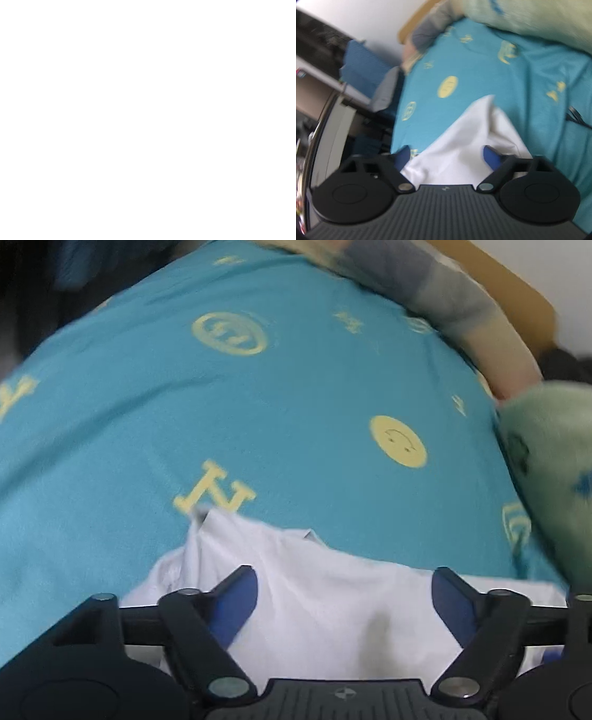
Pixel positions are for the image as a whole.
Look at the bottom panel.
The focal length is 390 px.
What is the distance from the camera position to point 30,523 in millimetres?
191

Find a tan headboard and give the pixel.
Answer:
(447, 245)

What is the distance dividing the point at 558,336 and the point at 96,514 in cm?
134.1

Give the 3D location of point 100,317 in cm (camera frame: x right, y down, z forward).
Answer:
(-20.3, -16.1, 33.7)

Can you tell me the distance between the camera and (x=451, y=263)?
2.286 feet

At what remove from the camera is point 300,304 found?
0.50 m

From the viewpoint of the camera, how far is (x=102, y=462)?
0.24m

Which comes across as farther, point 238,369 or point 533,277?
point 533,277

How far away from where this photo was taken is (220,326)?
0.39 metres

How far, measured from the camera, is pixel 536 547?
0.41m

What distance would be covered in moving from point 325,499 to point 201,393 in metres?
0.14

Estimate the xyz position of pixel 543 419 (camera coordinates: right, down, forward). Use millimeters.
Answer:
(345, -88, 468)

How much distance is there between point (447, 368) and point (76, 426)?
0.57 meters

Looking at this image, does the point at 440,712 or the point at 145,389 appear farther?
the point at 145,389

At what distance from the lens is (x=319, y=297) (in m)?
0.55

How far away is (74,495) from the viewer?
216 mm

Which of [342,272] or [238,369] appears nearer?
[238,369]

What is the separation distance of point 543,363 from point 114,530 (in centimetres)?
115.6
